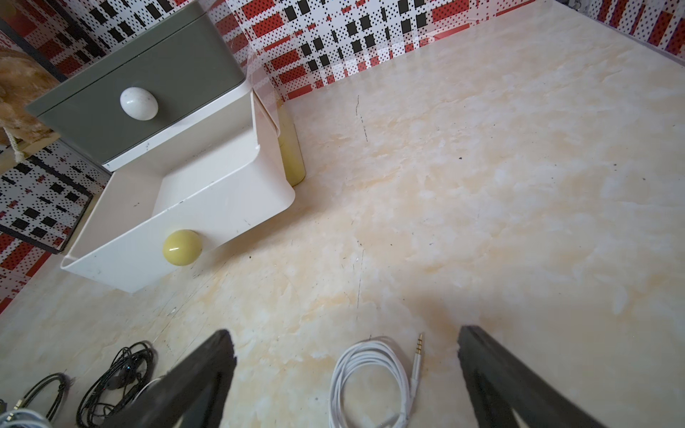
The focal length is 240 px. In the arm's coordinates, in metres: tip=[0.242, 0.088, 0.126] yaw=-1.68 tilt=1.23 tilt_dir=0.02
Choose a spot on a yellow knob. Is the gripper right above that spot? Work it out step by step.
Yellow knob: at (182, 248)
Where the gripper would land: (400, 392)
Error right in the picture ~ -0.150 m
Error up in the picture ~ 0.086 m
Picture right, in the arm's axes = (cos(yaw), sin(yaw)) = (cos(-1.68), sin(-1.68)) = (-0.109, -0.994)
Picture up, in the arm's axes = (-sin(yaw), cos(yaw)) = (0.994, -0.109)
Move = error right * picture right + error up * picture up = -0.150 * (-0.109, -0.994) + 0.086 * (0.994, -0.109) = (0.102, 0.140) m
New position = tip + move = (0.242, 0.088) + (0.102, 0.140) = (0.344, 0.228) m
Length of the move = sqrt(0.102**2 + 0.140**2) = 0.173 m
Lined up (within 0.02 m)? 0.173 >= 0.02, so no
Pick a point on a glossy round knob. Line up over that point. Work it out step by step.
Glossy round knob: at (136, 100)
Where the gripper would land: (400, 392)
Error right in the picture ~ -0.190 m
Error up in the picture ~ 0.202 m
Picture right, in the arm's axes = (cos(yaw), sin(yaw)) = (cos(-1.68), sin(-1.68)) = (-0.109, -0.994)
Picture up, in the arm's axes = (-sin(yaw), cos(yaw)) = (0.994, -0.109)
Move = error right * picture right + error up * picture up = -0.190 * (-0.109, -0.994) + 0.202 * (0.994, -0.109) = (0.221, 0.167) m
New position = tip + move = (0.242, 0.088) + (0.221, 0.167) = (0.463, 0.255) m
Length of the move = sqrt(0.221**2 + 0.167**2) = 0.277 m
Lined up before the move (within 0.02 m)? 0.277 >= 0.02, so no
